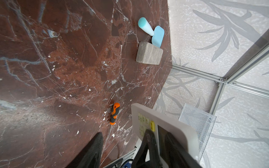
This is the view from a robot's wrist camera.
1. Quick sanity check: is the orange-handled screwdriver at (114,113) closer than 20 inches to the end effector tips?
yes
